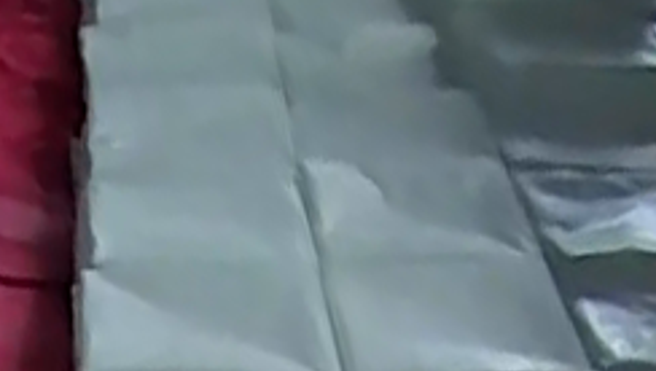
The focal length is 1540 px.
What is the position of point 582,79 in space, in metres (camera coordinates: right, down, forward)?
(0.105, -0.044, 0.652)

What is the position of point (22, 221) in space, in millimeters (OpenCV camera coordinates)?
(-123, 14, 613)

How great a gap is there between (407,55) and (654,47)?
0.107 metres

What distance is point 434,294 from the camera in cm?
55.7

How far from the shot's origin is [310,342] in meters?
0.516

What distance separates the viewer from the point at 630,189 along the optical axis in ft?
2.035

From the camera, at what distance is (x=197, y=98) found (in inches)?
26.40

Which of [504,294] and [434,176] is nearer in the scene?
[504,294]

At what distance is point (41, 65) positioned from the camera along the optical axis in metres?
0.747

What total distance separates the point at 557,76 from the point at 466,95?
0.123 feet

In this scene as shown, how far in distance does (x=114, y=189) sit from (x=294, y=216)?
7.2cm

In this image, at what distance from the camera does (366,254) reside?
58.4 cm

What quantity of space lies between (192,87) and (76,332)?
0.179 meters

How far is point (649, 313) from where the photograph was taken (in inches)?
22.20

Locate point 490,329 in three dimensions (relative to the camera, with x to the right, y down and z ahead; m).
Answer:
(0.056, 0.050, 0.537)

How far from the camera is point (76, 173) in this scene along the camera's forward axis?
63.1 cm

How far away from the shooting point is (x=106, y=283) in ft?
1.775

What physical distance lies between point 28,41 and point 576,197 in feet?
0.971

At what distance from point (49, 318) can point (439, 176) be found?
166 millimetres
